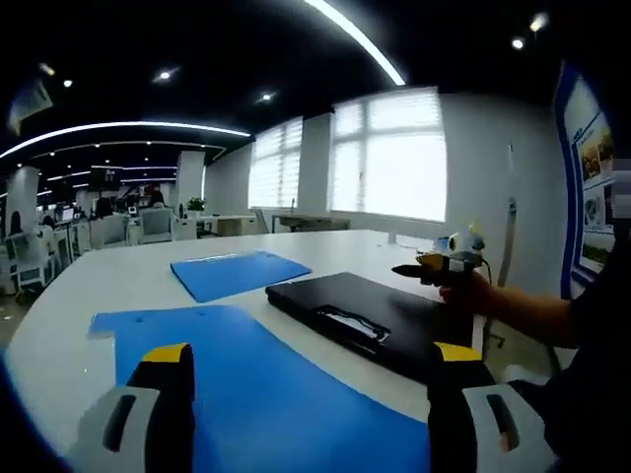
**How far off is the spot at pixel x=427, y=275 from whoever took this picture in metres?**
Seen from the camera, the spot at pixel x=427, y=275 lies at a depth of 0.39 meters.

**How far away does the spot at pixel x=193, y=229 sit from the point where this was shot in metres?**
The camera depth at the spot at pixel x=193, y=229 is 2.84 meters.

**What is the distance between the camera and the spot at pixel x=265, y=137 in metres?**
In camera coordinates, the spot at pixel x=265, y=137 has a depth of 4.08 meters.

**Estimate the camera's range to the spot at pixel x=381, y=97. Measure in metres.**
The image puts the spot at pixel x=381, y=97 at a depth of 2.22 meters.

